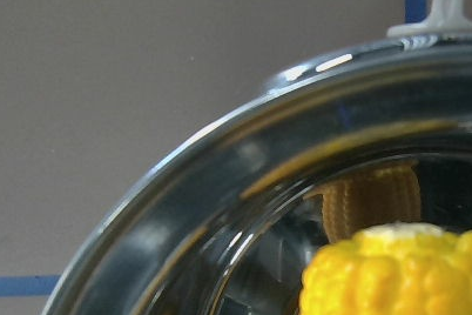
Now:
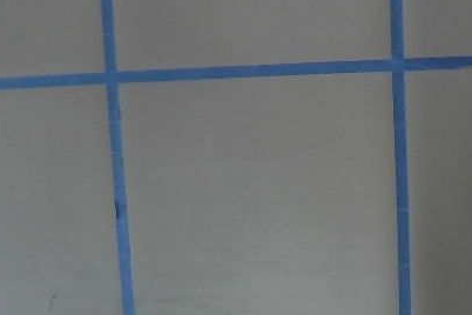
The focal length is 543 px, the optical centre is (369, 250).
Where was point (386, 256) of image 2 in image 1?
out of view
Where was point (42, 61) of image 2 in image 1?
out of view
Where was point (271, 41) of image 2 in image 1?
out of view
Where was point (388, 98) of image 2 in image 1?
out of view
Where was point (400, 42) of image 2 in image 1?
out of view
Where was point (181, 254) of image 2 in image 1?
out of view
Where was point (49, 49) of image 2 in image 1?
out of view
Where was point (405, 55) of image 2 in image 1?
out of view
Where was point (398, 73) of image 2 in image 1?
out of view
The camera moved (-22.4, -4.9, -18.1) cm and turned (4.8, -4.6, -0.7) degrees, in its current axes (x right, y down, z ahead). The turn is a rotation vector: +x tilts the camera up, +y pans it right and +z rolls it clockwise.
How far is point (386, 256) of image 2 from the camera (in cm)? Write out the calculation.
Match in image 1: out of view, so can't triangulate
Depth by eye ≈ 45.3 cm
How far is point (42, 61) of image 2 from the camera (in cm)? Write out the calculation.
Match in image 1: out of view, so can't triangulate
Depth by eye ≈ 45.4 cm
